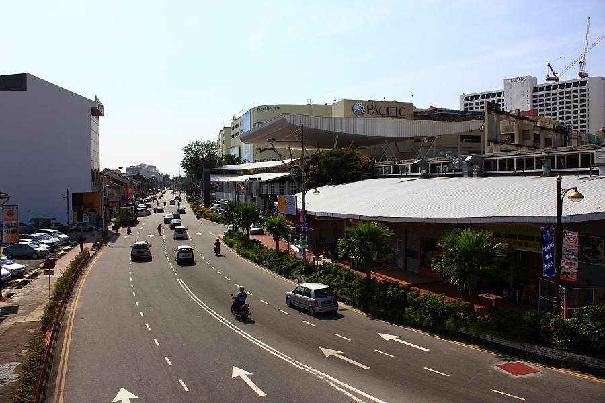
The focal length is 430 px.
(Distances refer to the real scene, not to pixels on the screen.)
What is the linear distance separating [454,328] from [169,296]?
1676cm

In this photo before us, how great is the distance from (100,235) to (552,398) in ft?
178

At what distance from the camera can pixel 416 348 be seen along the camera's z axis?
16.2 m

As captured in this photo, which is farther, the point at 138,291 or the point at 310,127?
the point at 310,127

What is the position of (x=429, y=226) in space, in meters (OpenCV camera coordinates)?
(8.31, 1.60, 27.89)

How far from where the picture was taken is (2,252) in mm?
41031

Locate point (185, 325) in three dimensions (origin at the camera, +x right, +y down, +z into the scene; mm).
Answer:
(-5421, 5764, 19875)

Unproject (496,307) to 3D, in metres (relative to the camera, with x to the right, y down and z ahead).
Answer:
(7.67, 4.19, 16.91)

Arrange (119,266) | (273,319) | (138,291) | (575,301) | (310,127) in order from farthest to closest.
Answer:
(310,127)
(119,266)
(138,291)
(273,319)
(575,301)

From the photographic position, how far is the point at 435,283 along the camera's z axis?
26484mm

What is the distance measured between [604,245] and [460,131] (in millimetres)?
44964

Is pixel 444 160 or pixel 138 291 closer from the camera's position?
pixel 138 291

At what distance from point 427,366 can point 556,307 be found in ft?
19.4

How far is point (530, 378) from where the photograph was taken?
1323 cm

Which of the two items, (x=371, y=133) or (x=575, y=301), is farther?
(x=371, y=133)

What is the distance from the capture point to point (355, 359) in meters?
15.2

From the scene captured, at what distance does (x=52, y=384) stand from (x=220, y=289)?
14.7m

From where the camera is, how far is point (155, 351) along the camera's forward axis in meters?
16.3

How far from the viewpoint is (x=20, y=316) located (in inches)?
864

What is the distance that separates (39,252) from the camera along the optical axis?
40.5 meters

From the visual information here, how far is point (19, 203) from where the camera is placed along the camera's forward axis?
60750 millimetres

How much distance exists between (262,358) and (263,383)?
2381 millimetres

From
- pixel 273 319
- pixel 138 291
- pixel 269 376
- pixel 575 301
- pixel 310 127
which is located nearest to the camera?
pixel 269 376
